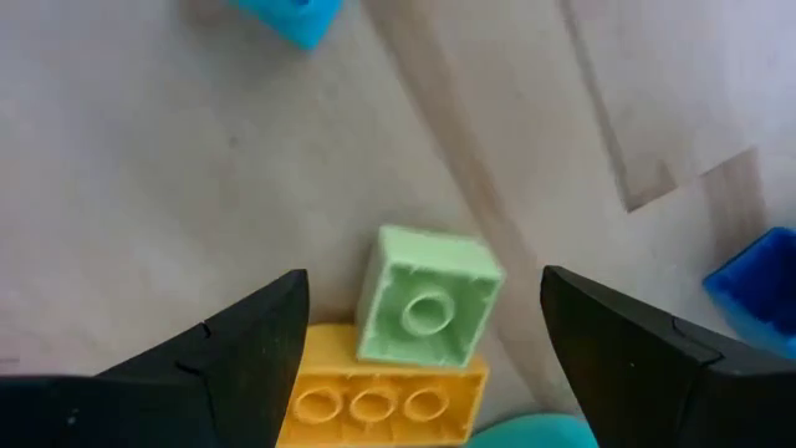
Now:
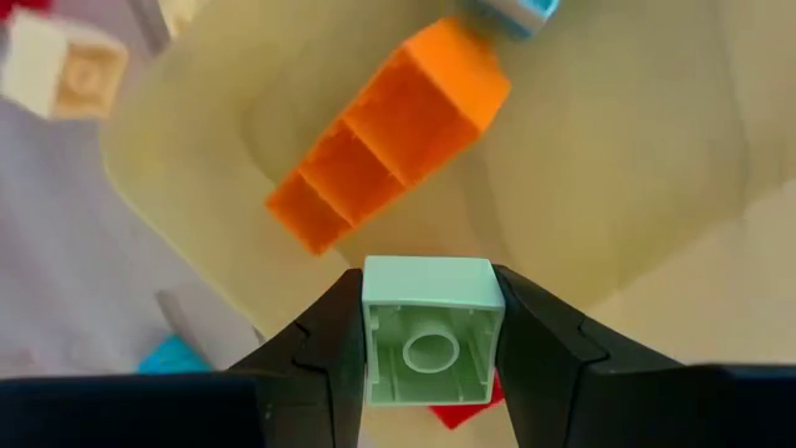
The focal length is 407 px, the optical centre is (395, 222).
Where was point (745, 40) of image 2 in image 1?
out of view
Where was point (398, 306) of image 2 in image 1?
moved
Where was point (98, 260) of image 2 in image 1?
out of view
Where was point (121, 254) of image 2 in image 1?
out of view
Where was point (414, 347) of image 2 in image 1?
moved
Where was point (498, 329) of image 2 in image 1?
on the gripper
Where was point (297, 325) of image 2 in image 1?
on the gripper
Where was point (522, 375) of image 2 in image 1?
on the gripper
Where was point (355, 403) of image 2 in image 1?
on the gripper
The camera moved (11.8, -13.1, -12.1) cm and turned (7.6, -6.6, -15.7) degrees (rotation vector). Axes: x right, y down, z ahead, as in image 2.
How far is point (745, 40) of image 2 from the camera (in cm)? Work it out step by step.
In image 1: out of view, so can't triangulate
Depth by eye ≈ 15.6 cm
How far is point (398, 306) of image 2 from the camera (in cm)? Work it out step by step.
In image 1: it moved, so can't triangulate
Depth by eye ≈ 9.0 cm
